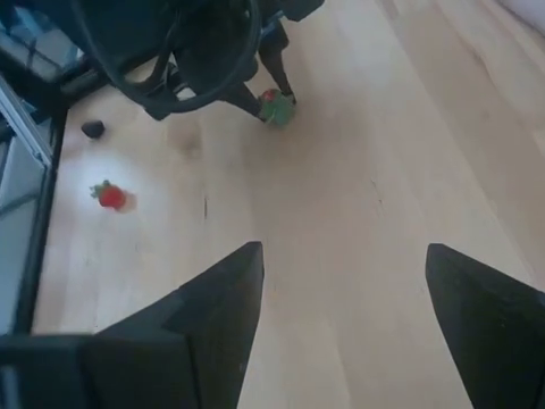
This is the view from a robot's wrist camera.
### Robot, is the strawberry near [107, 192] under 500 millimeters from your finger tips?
Yes.

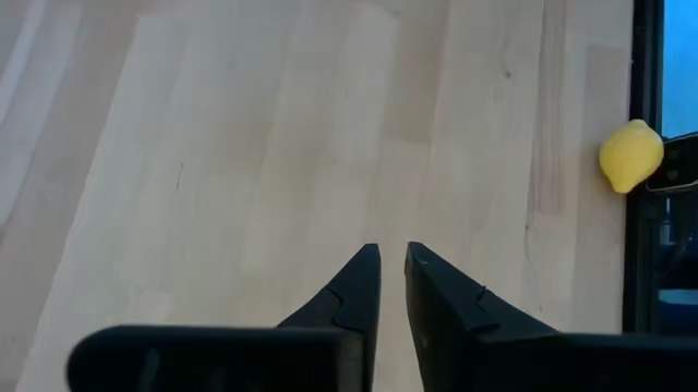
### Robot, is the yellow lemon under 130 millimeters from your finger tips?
No.

